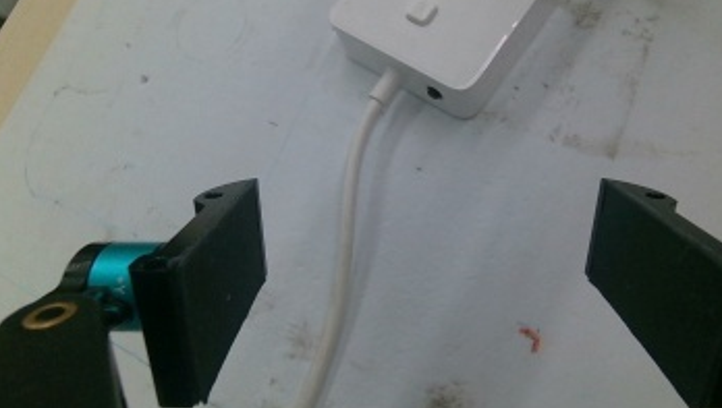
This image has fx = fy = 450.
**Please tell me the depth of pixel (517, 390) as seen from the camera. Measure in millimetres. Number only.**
184

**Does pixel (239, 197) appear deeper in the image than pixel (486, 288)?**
no

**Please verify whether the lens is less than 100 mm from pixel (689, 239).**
yes

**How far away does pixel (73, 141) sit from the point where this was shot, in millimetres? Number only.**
293

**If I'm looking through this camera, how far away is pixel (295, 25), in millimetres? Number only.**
267

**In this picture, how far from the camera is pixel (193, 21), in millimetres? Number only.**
291

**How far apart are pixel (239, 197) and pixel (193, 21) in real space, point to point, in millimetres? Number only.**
236

